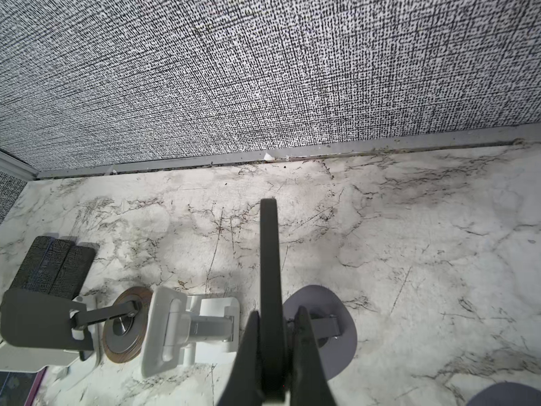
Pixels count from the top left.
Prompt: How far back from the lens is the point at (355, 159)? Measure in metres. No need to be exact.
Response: 0.32m

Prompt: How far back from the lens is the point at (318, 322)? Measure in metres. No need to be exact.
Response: 0.22m

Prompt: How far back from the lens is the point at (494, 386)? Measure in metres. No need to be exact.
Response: 0.20m

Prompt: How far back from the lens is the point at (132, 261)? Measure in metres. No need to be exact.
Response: 0.39m

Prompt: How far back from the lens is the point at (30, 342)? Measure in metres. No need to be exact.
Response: 0.23m

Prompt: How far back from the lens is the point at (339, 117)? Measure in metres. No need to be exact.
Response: 0.33m

